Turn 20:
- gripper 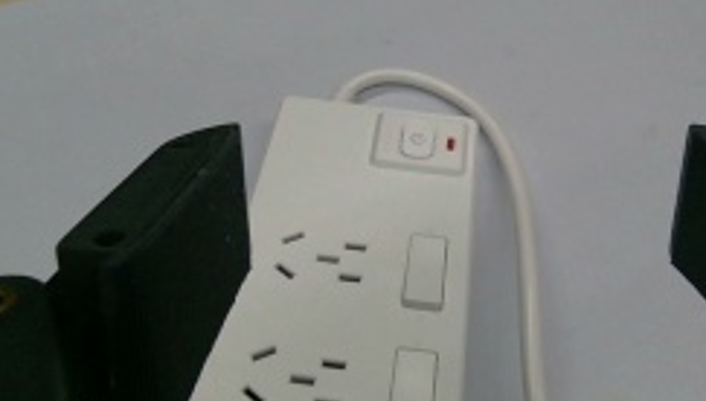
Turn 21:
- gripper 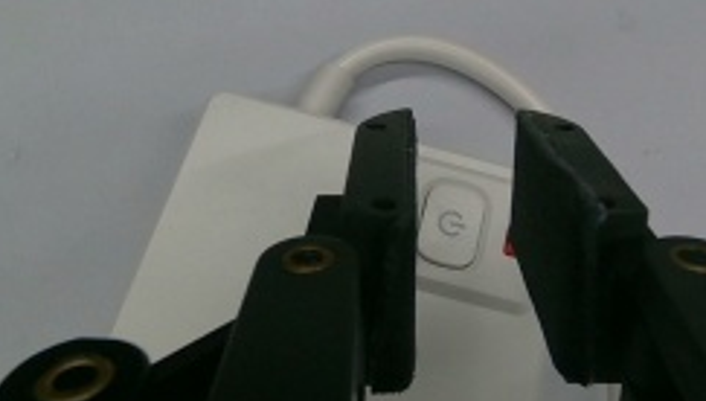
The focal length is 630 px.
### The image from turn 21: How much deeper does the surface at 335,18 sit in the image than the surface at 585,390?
3 centimetres, approximately.

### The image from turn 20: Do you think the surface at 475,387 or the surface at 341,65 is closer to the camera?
The surface at 475,387 is the nearer one.

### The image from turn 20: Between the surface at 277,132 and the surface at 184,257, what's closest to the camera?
I'd say the surface at 184,257.

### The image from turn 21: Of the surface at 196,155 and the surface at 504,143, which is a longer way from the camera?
The surface at 504,143, I'd say.

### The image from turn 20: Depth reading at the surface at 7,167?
I'd say 29 centimetres.

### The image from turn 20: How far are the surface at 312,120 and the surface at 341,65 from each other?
Straight line: 6 centimetres.

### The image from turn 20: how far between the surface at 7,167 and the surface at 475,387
~22 centimetres

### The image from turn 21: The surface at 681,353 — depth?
Maybe 6 centimetres.

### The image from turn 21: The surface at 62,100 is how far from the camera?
The camera is 17 centimetres from the surface at 62,100.

